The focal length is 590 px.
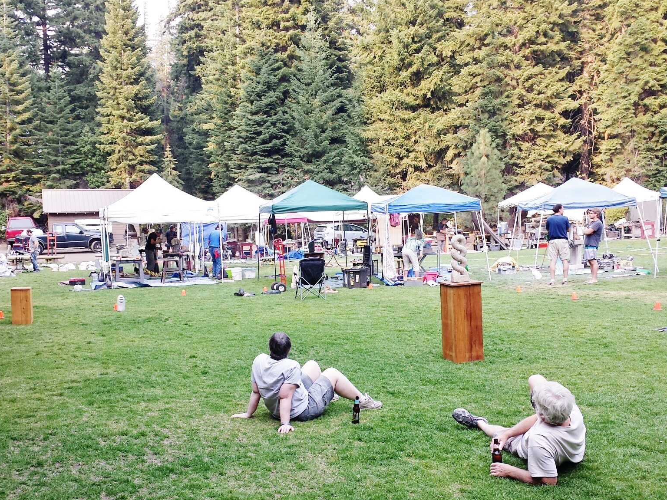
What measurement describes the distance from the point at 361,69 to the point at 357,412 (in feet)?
122

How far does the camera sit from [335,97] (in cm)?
3523

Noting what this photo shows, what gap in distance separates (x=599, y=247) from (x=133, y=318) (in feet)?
64.0

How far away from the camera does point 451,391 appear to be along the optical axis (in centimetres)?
533

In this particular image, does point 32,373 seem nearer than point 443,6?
Yes

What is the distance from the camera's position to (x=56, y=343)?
7.97 metres

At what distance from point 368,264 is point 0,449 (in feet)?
36.1

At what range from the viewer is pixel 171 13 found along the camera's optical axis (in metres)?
51.6

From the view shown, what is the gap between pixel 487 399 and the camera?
503 cm

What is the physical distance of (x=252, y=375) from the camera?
4.63 meters

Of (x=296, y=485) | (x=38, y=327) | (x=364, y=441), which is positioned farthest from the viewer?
(x=38, y=327)

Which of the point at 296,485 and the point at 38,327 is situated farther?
the point at 38,327

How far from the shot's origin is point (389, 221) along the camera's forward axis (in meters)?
16.3

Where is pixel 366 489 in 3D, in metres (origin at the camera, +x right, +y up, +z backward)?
(0.19, -1.41, -3.45)

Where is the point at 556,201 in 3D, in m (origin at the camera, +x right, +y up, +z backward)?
(5.79, 1.26, -15.50)

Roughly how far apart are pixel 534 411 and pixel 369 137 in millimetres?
32783

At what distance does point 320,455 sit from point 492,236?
25.2m

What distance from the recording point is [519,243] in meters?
22.0

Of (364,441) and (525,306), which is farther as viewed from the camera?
(525,306)

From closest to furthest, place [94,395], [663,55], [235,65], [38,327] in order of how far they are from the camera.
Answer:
[94,395] < [38,327] < [663,55] < [235,65]

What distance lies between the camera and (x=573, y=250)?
16814 mm

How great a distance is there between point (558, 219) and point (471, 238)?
1398 centimetres

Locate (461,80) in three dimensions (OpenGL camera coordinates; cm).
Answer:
(766, 1018, -3559)
